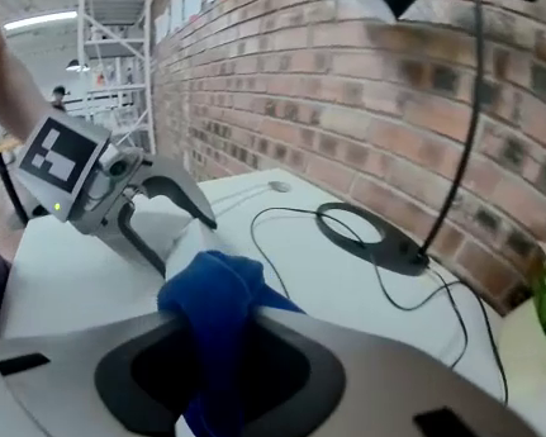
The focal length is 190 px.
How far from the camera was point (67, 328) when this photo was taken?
102 mm

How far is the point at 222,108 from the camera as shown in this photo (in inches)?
25.98

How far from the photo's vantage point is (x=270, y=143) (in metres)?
0.550

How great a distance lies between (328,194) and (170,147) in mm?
1303

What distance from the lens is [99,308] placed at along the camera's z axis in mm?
132

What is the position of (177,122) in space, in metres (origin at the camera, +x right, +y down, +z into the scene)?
(-0.582, -0.617, 1.020)

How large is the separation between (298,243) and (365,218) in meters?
0.183

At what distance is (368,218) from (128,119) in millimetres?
2205

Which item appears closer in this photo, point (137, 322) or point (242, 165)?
point (137, 322)

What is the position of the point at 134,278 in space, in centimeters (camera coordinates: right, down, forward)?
(-15.1, 7.1, 17.5)

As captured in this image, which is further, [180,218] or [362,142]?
[362,142]

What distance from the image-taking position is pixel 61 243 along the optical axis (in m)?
0.165

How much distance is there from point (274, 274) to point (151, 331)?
0.598 ft

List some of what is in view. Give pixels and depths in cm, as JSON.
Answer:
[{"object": "blue cloth", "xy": [217, 300], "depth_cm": 8.3}]

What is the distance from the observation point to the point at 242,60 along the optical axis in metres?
0.505

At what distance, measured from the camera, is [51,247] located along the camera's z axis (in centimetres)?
15.3

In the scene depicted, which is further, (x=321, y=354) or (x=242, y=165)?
(x=242, y=165)

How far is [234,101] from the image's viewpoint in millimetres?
597
